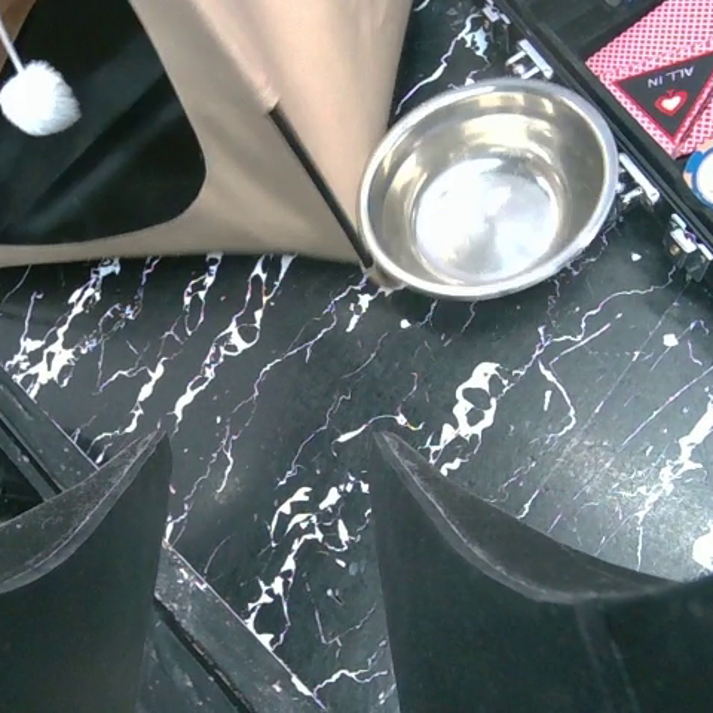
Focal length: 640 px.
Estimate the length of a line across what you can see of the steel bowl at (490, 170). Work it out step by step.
True size ≈ 13.2 cm
Opposite edges: (362, 227), (616, 151)
Apparent size = √((616 − 362)² + (227 − 151)²) = 265 px
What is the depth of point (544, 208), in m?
0.356
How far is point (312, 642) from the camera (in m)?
0.349
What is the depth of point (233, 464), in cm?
40.3
